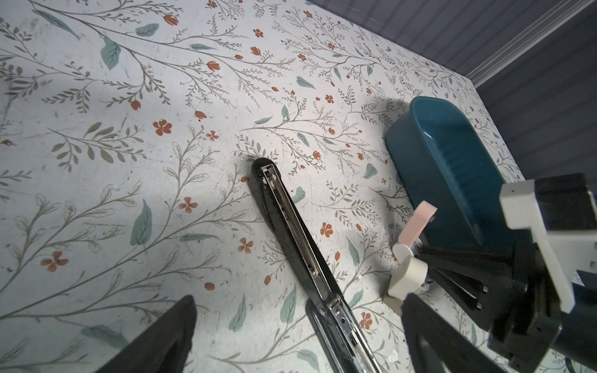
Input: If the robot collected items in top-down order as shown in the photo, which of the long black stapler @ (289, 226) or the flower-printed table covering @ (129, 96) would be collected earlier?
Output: The flower-printed table covering.
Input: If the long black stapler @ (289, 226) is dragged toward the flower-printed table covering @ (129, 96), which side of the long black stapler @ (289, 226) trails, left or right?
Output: Right.
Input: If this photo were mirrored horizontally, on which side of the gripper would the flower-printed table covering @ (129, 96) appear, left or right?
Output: Right.
